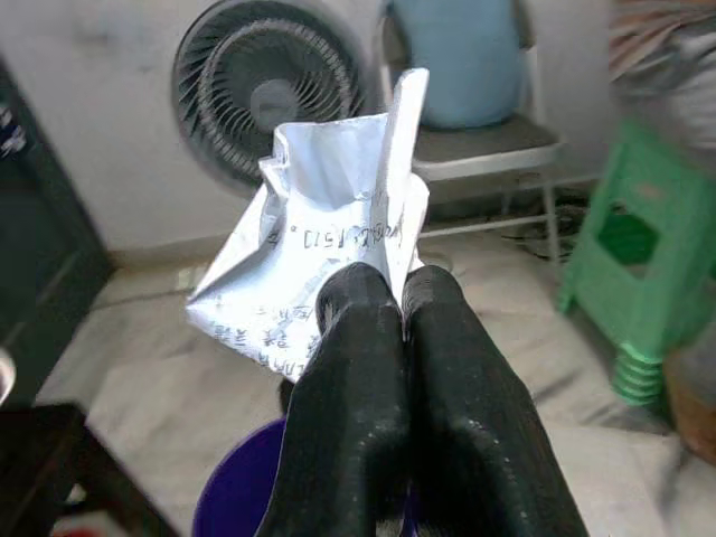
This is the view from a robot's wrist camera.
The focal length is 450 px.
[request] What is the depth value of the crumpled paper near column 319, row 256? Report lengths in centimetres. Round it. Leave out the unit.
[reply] 13
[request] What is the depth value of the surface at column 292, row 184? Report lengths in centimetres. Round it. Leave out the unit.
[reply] 13
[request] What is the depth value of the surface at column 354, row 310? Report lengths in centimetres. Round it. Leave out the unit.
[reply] 7
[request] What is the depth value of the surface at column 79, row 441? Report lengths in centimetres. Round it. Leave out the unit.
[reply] 54
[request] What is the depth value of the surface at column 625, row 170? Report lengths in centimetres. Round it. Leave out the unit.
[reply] 88
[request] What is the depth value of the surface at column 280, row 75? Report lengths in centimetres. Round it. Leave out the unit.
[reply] 57
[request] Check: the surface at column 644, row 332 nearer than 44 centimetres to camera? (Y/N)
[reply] N
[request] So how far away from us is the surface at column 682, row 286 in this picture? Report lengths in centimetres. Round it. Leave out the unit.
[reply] 79
